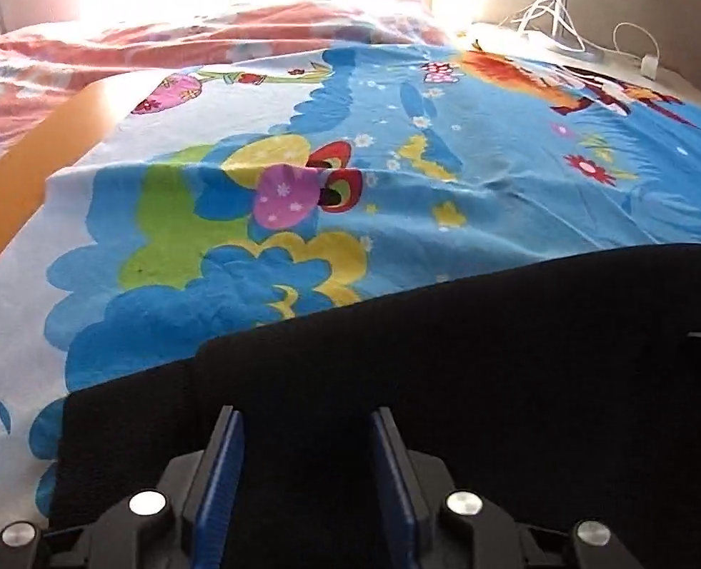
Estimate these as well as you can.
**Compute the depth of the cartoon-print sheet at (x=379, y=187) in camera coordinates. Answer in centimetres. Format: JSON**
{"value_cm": 24.8}

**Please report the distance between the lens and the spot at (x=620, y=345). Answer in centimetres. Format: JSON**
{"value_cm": 14.0}

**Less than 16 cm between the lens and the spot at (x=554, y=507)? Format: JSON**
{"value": true}

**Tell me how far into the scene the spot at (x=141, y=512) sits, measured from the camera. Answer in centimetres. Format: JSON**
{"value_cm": 6.4}

